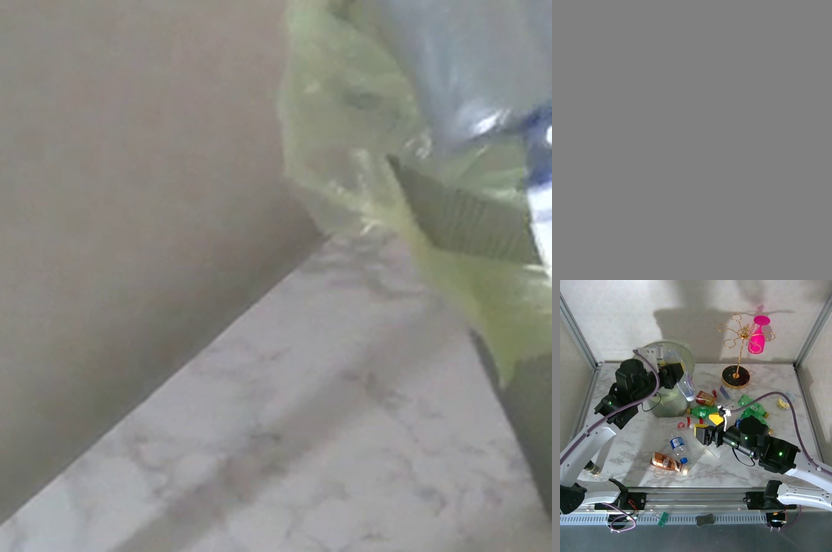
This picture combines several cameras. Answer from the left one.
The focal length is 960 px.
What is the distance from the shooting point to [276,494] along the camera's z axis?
0.600m

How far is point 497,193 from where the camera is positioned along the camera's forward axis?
275 mm

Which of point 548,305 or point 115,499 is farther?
point 115,499

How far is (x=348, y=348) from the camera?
69.2 centimetres

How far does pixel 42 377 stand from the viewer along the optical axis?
770 millimetres

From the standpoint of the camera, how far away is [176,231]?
32.35 inches

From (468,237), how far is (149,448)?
43.3 centimetres

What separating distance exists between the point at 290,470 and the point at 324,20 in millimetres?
339

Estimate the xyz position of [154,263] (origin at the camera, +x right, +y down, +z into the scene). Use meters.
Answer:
(-0.101, -0.008, 0.815)

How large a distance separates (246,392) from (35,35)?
0.970ft

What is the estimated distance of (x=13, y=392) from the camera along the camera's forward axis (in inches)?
29.75

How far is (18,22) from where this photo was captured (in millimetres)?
704

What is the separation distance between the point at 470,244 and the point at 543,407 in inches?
3.89

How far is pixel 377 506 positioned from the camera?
1.828 ft

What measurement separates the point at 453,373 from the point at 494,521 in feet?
0.435

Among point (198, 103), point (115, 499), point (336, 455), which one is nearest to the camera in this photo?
point (336, 455)

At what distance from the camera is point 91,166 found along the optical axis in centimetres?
76.1

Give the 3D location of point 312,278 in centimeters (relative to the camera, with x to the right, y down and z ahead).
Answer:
(3.0, 0.3, 78.8)

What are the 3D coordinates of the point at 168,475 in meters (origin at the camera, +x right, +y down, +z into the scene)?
(-0.074, 0.139, 0.659)

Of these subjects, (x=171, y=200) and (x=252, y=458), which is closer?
(x=252, y=458)

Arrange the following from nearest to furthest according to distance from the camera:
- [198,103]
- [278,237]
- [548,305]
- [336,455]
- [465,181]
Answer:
[465,181] < [548,305] < [336,455] < [198,103] < [278,237]

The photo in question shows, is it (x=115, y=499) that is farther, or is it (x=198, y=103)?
(x=198, y=103)

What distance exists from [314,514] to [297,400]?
0.370 ft
